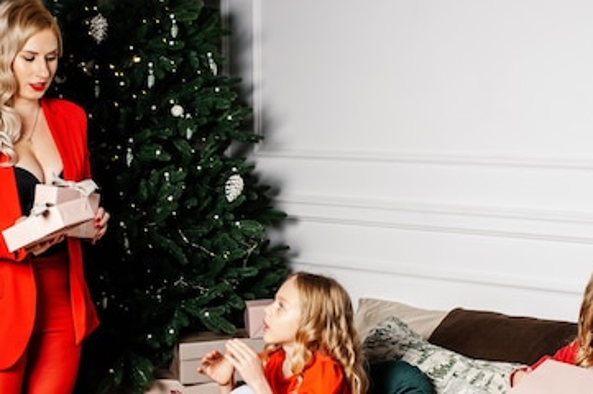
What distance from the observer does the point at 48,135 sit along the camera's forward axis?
12.5ft

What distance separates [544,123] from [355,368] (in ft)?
4.26

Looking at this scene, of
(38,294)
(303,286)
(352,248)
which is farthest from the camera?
(352,248)

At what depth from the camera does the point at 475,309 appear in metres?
4.10

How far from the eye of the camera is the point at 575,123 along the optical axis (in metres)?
3.86

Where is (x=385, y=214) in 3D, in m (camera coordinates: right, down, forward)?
(0.33, 0.06, 4.40)

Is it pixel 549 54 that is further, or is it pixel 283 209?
pixel 283 209

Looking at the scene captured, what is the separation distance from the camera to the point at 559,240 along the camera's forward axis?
12.8 feet

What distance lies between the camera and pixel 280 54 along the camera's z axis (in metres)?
4.77

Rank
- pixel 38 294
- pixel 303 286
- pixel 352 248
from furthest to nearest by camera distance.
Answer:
pixel 352 248
pixel 38 294
pixel 303 286

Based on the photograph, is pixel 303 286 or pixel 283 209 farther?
pixel 283 209

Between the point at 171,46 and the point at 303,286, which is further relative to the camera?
the point at 171,46

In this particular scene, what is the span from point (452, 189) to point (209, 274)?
0.92 metres

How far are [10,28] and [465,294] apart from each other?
1763mm

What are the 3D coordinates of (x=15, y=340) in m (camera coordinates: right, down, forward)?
(-0.84, 0.43, 3.63)

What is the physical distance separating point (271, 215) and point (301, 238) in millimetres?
157

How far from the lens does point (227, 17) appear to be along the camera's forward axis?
493 cm

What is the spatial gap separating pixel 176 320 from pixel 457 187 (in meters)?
1.09

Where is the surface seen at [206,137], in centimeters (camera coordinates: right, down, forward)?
(-33, -22, 445)

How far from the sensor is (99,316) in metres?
4.31

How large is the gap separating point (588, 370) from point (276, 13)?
243cm

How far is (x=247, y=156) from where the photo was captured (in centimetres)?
487

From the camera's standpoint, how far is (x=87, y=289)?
390cm
